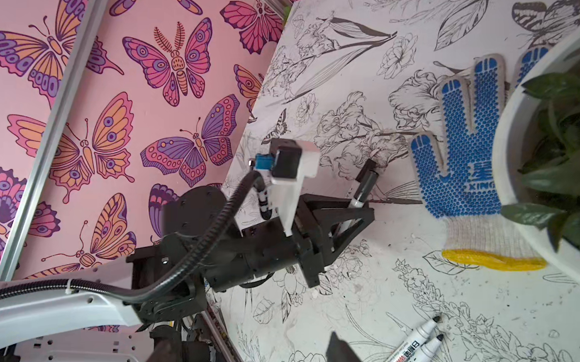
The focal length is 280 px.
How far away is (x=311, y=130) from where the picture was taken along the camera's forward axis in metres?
0.543

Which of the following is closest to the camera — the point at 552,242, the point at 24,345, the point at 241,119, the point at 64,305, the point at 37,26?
the point at 552,242

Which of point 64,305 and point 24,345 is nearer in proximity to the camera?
point 64,305

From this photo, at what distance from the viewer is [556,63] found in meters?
0.196

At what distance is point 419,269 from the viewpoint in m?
0.342

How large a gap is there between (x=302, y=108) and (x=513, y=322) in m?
0.433

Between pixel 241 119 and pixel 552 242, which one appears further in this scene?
pixel 241 119

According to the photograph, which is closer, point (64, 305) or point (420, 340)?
point (64, 305)

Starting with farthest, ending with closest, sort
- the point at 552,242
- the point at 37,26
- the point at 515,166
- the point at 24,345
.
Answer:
1. the point at 37,26
2. the point at 24,345
3. the point at 515,166
4. the point at 552,242

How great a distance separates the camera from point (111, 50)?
1.876ft

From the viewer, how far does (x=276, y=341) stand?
1.464 ft

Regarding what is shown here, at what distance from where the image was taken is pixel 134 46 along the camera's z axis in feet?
1.956

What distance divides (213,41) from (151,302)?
62.3 cm

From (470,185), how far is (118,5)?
69.3 centimetres

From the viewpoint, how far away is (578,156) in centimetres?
13.4

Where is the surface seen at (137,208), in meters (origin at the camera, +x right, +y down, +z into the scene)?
(-0.397, 0.067, 0.675)

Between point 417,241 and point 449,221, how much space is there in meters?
0.042

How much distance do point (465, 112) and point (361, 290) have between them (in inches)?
9.22

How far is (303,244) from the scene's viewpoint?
28.1 centimetres

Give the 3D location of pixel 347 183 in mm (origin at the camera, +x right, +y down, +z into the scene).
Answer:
(84, 5, 447)

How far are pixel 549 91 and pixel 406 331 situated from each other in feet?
0.833

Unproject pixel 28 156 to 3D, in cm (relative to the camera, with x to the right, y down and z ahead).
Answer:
(-55.0, -4.9, 52.0)

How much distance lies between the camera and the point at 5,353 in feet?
0.830
